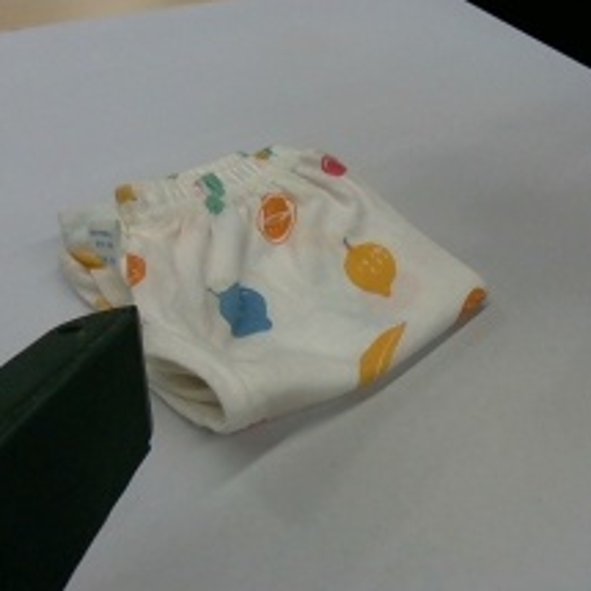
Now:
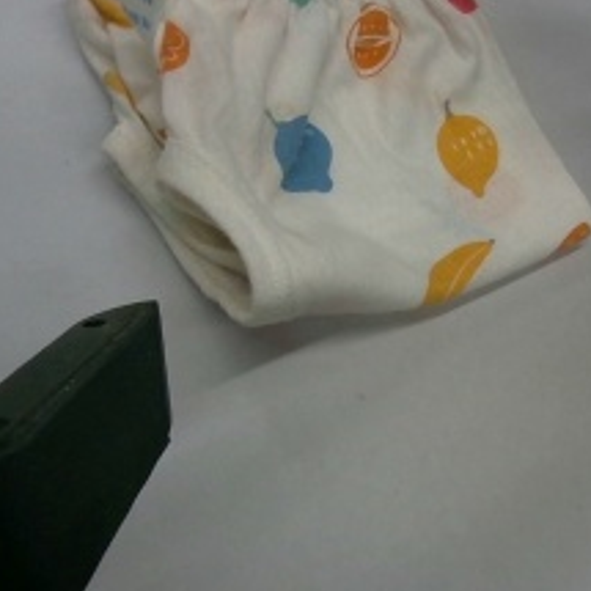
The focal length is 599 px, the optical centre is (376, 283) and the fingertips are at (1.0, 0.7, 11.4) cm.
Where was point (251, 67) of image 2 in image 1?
[189, 264]
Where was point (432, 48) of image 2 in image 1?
[322, 207]
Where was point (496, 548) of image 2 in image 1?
[476, 550]
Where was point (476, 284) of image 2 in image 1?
[400, 358]
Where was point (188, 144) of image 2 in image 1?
[157, 325]
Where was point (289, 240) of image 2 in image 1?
[241, 365]
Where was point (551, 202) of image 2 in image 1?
[446, 282]
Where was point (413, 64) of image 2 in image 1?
[311, 222]
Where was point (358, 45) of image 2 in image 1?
[267, 224]
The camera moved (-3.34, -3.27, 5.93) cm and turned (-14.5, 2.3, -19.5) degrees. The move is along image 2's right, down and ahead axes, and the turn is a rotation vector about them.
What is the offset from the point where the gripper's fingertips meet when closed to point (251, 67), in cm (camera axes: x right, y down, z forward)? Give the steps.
Same point in image 1: (189, 264)
Lens distortion: small
Corrected for the turn = (189, 264) rotated by (14.5, -2.3, 19.5) degrees = (197, 38)
Parallax in x = 197 - 251 = -54 px
Pixels from centre = 197 - 376 = -179 px
Depth = (focal length * move right - pixels from centre * move ahead) / parallax = (599 * (-3.34) - (-179) * 5.93) / (-54) = (-2000.66 - (-1061.47)) / (-54) = -939.19 / (-54) = 17.4 cm
Right of the camera = (x - centre x) * depth / focal length = (251 - 376) * 17.4 / 599 = -3.6 cm
Down from the camera = (y - centre y) * depth / focal length = (67 - 283) * 17.4 / 599 = -6.3 cm
From the fingertips = (right, down, depth) - fingertips = (-3.6, -6.3, 17.4) - (1.0, 0.7, 11.4) = (-4.6, -7.0, 6.0) cm
Would the fingertips close on that exact spot? no
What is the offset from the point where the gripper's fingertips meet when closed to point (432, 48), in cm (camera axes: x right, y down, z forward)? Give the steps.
Same point in image 1: (322, 207)
Lens distortion: small
Corrected for the turn = (322, 207) rotated by (14.5, -2.3, 19.5) degrees = (351, 27)
Parallax in x = 351 - 432 = -81 px
Pixels from centre = 351 - 376 = -25 px
Depth = (focal length * move right - pixels from centre * move ahead) / parallax = (599 * (-3.34) - (-25) * 5.93) / (-81) = (-2000.66 - (-148.25)) / (-81) = -1852.41 / (-81) = 22.9 cm
Right of the camera = (x - centre x) * depth / focal length = (432 - 376) * 22.9 / 599 = 2.1 cm
Down from the camera = (y - centre y) * depth / focal length = (48 - 283) * 22.9 / 599 = -9.0 cm
From the fingertips = (right, down, depth) - fingertips = (2.1, -9.0, 22.9) - (1.0, 0.7, 11.4) = (1.1, -9.7, 11.5) cm
Would the fingertips close on that exact spot? no
